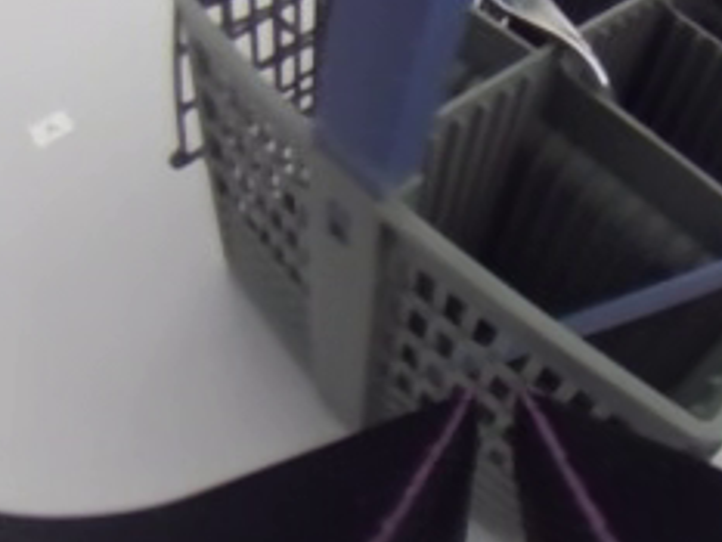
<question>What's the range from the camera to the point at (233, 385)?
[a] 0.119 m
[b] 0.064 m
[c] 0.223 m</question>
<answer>[c] 0.223 m</answer>
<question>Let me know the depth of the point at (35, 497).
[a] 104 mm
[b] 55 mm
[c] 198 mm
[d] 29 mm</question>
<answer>[c] 198 mm</answer>
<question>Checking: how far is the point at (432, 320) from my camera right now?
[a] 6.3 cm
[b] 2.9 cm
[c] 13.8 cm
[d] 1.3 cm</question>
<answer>[c] 13.8 cm</answer>
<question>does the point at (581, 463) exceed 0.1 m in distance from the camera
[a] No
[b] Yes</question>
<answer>[a] No</answer>
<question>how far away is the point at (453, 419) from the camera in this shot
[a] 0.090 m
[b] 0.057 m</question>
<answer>[a] 0.090 m</answer>
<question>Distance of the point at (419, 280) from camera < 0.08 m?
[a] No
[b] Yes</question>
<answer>[a] No</answer>
